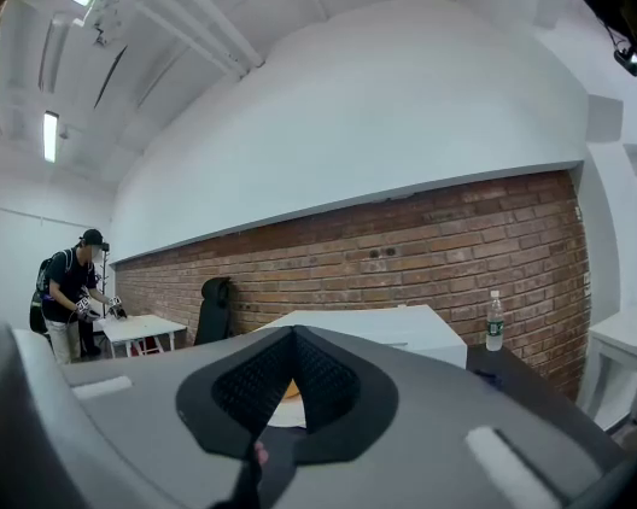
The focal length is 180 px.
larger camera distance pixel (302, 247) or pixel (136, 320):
pixel (136, 320)
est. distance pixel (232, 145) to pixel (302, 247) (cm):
84.2
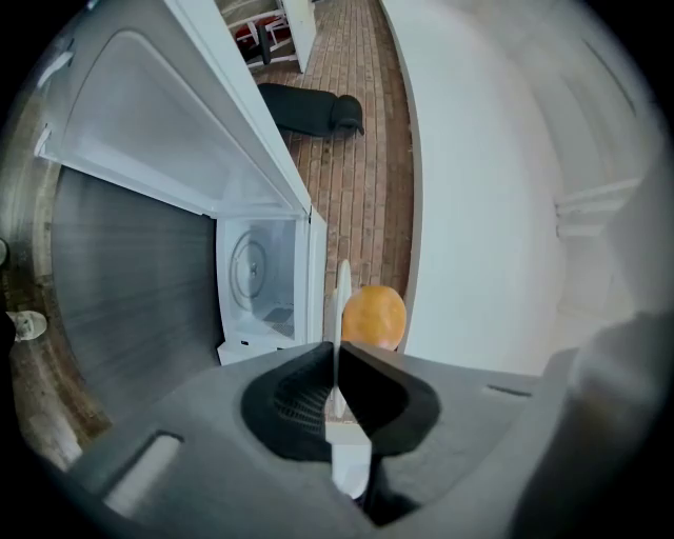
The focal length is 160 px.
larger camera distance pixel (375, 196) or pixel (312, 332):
pixel (375, 196)
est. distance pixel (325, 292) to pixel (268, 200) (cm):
65.7
